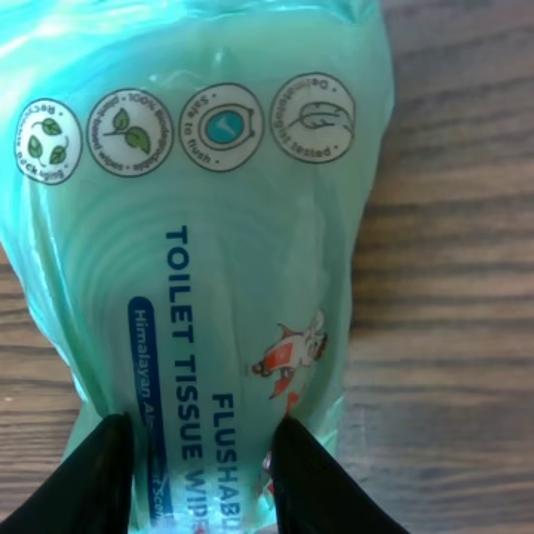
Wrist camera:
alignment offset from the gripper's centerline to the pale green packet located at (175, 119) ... left 0.5 centimeters / up 6.0 centimeters
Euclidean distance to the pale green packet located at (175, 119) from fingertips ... 6.1 centimeters
